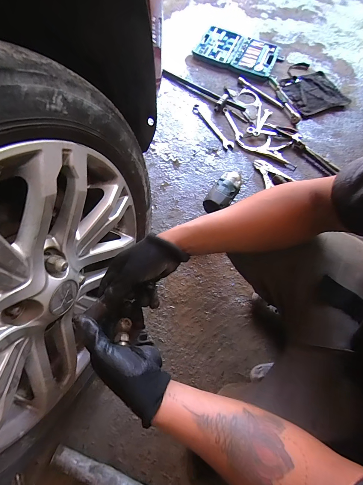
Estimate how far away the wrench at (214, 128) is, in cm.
100.0
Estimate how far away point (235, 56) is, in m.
1.152
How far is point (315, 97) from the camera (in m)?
1.090
